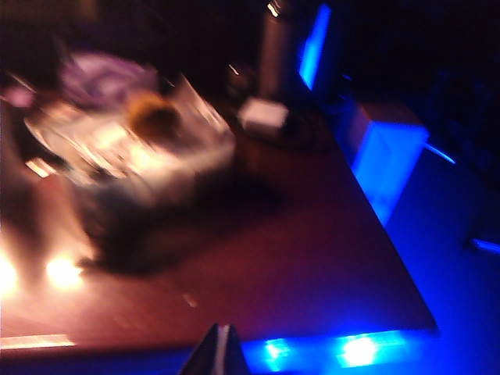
(1) Would a 20 centimeters advance of the TCP along its approach vector fall short of the box near x=133, y=160?
[A] No
[B] Yes
Solution: B
(2) The box near x=133, y=160 — left of the gripper or not?
[A] Yes
[B] No
Solution: A
(3) how far forward must the claw go to be level with the kiwi near x=152, y=117
[A] 63 centimeters
[B] 100 centimeters
[C] 39 centimeters
Solution: C
(4) Operator check: the kiwi near x=152, y=117 left or right of TCP?
[A] left
[B] right
Solution: A
